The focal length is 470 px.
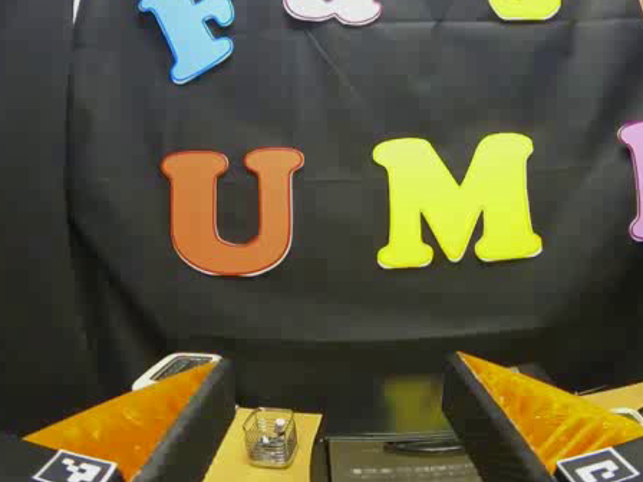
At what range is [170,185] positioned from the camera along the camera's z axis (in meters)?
0.92

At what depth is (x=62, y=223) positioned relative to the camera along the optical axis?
0.88 m

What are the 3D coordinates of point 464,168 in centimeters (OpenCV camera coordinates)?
(27.6, -15.3, 84.4)

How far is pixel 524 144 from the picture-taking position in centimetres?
82.2

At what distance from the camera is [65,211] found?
88.7 cm

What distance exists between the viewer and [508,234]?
82.7 cm

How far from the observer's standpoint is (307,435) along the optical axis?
77.3 cm

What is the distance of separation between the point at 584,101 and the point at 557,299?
0.46 metres

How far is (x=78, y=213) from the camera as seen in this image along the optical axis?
0.92m

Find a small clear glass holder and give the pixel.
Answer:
(270, 436)

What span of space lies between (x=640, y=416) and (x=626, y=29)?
2.975 feet

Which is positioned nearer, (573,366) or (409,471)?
(409,471)

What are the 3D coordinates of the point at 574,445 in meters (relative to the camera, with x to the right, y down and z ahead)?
(0.058, 0.059, 0.088)

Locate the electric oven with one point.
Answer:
(396, 471)

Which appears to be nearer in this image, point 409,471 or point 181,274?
point 409,471

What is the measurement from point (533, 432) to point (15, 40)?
106.5 cm

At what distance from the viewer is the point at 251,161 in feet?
2.95

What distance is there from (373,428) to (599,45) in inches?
36.69
